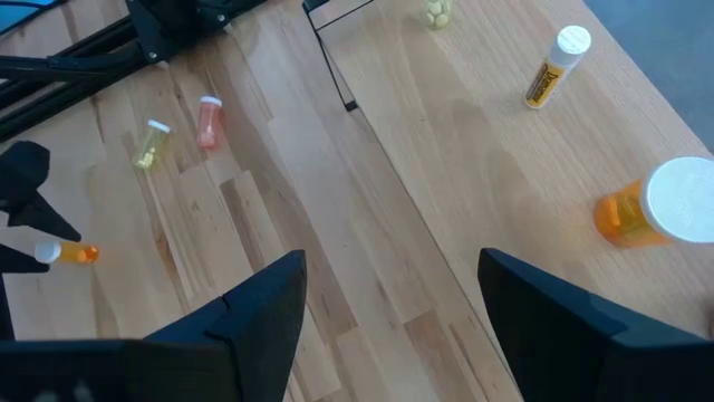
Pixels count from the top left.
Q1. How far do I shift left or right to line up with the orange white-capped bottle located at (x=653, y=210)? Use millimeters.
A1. 140 millimeters right, more or less.

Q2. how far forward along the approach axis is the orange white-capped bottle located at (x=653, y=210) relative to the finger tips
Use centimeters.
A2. Looks like 7.7 centimeters.

